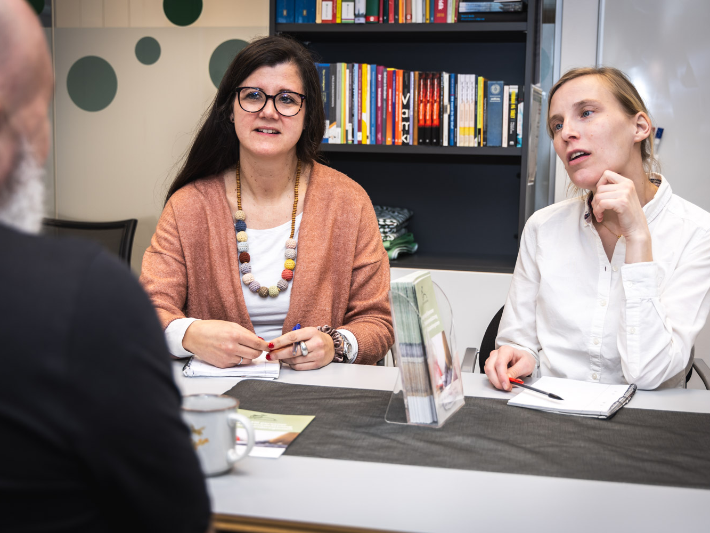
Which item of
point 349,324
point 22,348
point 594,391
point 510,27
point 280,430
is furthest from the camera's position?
point 510,27

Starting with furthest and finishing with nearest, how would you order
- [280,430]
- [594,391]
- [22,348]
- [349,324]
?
[349,324] → [594,391] → [280,430] → [22,348]

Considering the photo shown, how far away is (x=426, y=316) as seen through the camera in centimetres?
114

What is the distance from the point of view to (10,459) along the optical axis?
0.50 meters

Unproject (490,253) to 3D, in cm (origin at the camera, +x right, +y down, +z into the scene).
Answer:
(63, -6, 307)

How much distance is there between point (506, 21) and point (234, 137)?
1.31 meters

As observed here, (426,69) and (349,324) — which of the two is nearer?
(349,324)

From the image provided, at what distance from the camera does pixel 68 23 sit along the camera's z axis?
9.70 ft

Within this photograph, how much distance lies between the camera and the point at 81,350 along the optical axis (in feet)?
1.65

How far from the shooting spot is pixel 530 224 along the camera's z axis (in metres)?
1.76

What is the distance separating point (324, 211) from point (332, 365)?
521 millimetres

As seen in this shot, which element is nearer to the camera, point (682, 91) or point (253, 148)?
point (253, 148)

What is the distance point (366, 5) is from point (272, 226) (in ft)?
4.17

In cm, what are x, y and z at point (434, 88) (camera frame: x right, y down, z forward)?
(32, -72, 268)

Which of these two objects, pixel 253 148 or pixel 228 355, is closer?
pixel 228 355

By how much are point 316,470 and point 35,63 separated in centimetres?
63

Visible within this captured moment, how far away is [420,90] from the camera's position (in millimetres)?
2688

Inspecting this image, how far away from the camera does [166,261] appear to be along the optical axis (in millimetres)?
1720

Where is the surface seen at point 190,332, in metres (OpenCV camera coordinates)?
(-0.37, 0.15, 1.46)

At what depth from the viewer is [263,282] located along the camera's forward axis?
1.78 m

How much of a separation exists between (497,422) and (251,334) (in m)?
0.54

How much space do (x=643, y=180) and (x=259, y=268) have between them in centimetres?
101

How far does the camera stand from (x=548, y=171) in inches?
115
